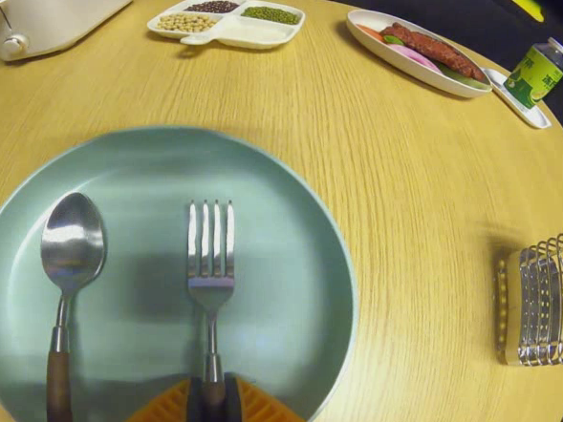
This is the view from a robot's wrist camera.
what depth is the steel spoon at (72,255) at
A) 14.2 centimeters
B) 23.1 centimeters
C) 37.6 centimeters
A) 14.2 centimeters
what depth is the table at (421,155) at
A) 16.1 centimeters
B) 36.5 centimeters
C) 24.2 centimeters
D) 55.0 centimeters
C) 24.2 centimeters
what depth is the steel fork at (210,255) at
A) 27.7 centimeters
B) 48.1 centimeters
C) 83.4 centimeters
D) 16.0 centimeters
D) 16.0 centimeters
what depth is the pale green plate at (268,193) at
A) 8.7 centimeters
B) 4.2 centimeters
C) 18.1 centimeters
C) 18.1 centimeters
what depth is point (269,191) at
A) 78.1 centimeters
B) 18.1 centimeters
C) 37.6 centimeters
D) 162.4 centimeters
B) 18.1 centimeters
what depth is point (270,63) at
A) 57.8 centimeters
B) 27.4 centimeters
B) 27.4 centimeters
